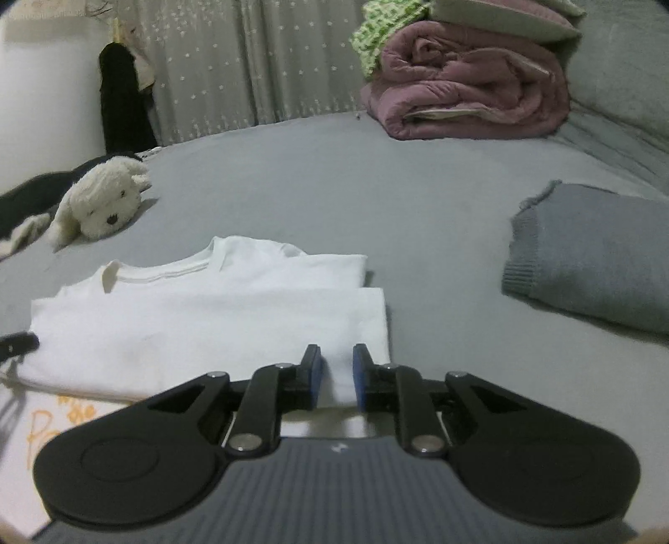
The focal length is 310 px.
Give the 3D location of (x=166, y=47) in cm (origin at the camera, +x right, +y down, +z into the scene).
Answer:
(-125.7, -169.6, 153.7)

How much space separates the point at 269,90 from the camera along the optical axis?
1.788m

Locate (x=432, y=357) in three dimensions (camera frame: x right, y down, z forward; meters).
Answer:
(0.052, 0.043, 0.162)

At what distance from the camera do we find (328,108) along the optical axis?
6.248 ft

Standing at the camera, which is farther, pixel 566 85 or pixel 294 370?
pixel 566 85

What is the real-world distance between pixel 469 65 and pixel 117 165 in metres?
0.729

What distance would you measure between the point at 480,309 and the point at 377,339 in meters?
0.081

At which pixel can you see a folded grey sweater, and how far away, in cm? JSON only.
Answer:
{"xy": [594, 264], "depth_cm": 15.4}

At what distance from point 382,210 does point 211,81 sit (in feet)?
7.052

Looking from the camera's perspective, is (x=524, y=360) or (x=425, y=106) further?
(x=425, y=106)

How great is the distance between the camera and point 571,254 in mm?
166

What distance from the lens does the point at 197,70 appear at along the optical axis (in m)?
1.677

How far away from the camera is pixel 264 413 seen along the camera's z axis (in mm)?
69

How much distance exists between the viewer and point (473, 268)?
0.224 m

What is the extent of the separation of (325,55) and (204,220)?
1932mm

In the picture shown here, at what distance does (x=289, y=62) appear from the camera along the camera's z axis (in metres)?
1.696

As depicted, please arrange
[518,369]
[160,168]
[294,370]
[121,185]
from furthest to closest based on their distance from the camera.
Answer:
1. [160,168]
2. [121,185]
3. [518,369]
4. [294,370]

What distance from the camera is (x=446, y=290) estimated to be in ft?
0.680

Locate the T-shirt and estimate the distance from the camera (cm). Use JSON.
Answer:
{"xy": [188, 318], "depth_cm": 17.7}
